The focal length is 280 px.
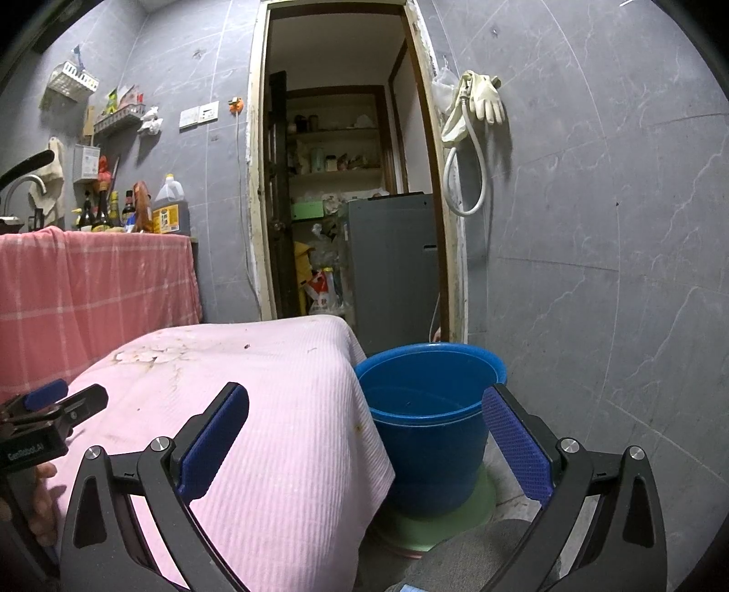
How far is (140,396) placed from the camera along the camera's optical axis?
22.4 cm

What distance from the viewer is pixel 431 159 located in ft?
3.391

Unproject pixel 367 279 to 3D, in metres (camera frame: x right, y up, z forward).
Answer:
(0.027, 0.115, 1.348)

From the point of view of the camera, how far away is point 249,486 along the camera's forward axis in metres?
0.151

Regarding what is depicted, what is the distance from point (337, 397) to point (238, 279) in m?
0.788

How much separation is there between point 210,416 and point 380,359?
0.488 meters

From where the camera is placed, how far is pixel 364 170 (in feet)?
6.903

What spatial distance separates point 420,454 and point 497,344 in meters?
0.772

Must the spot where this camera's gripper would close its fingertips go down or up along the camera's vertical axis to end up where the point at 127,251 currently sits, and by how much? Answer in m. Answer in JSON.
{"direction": "up", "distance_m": 0.156}

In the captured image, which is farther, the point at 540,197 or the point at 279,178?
the point at 279,178

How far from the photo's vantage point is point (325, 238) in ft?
6.313

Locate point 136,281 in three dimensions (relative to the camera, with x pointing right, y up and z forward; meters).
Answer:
(-0.537, 0.052, 0.508)

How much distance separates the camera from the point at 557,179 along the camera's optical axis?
54.9 centimetres

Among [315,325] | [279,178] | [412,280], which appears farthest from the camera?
[279,178]

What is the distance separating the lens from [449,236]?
1.011 metres

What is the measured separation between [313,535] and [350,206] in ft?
4.234

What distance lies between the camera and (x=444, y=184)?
0.831m

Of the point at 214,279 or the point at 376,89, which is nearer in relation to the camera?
the point at 214,279

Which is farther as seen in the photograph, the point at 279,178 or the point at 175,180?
the point at 279,178

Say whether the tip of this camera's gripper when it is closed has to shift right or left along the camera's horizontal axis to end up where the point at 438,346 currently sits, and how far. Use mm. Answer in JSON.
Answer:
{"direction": "right", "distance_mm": 159}

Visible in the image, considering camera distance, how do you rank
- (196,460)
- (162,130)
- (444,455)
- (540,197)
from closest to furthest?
(196,460) → (444,455) → (540,197) → (162,130)

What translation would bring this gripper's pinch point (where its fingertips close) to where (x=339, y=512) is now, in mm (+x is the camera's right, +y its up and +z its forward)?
(-18, -125, 44)

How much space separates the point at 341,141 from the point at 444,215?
1.546 meters

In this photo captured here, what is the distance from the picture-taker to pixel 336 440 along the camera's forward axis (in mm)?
228

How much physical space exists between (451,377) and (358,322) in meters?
0.863

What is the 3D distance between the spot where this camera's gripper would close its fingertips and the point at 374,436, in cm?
23.8

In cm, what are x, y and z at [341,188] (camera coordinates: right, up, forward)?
(-16.5, 93.3, 215.0)
